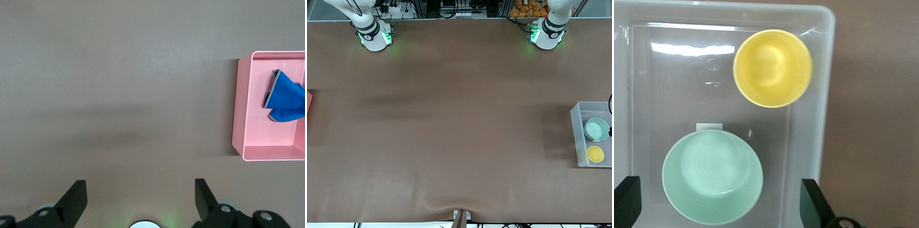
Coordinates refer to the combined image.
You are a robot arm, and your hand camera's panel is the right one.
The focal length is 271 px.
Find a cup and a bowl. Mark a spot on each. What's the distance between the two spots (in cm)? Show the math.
Cup: at (772, 68), depth ≈ 34.5 cm
Bowl: at (713, 175), depth ≈ 36.8 cm
Gap in the image plane ≈ 16.5 cm
Depth gap = 36.8 - 34.5 = 2.3 cm
Straight-line distance = √(gap in the image plane² + depth gap²) = √(16.5² + 2.3²) = 16.7 cm
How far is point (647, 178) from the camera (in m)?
0.373
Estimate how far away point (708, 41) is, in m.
0.347
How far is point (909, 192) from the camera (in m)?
0.367
